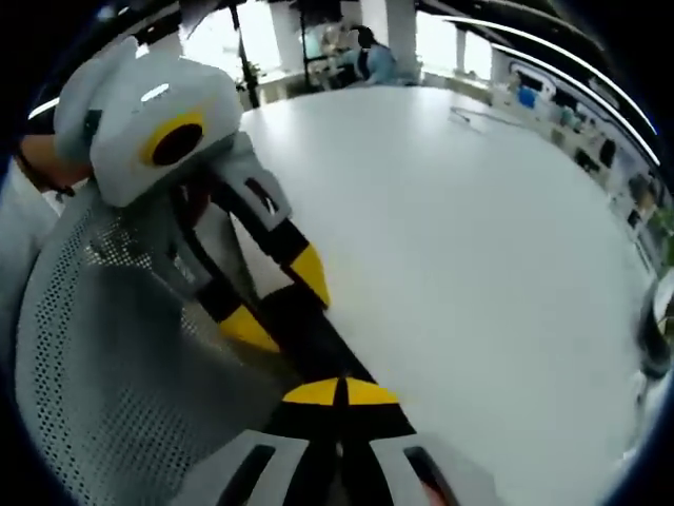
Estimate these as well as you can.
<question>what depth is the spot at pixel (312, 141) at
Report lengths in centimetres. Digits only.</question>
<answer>33.3</answer>
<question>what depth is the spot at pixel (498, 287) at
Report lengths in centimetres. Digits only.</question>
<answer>16.4</answer>
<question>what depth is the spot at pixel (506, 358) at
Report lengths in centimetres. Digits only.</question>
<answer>12.9</answer>
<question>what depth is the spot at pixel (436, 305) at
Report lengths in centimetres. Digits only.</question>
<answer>16.0</answer>
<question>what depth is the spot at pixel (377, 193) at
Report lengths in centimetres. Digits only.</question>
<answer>23.8</answer>
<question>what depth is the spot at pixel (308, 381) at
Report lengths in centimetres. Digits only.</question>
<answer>13.5</answer>
